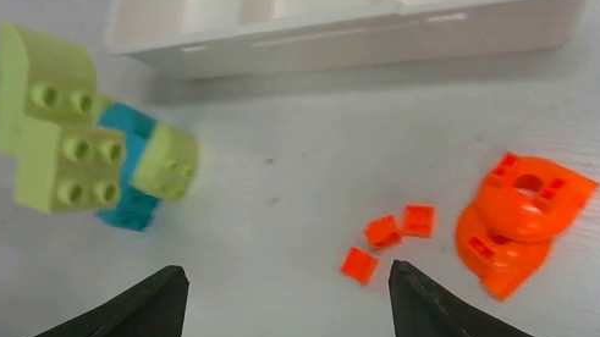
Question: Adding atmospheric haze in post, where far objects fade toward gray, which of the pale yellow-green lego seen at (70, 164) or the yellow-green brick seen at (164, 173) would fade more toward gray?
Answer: the yellow-green brick

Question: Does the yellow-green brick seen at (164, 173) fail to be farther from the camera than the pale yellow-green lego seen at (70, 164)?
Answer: no

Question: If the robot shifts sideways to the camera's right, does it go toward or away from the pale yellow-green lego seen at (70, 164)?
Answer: away from

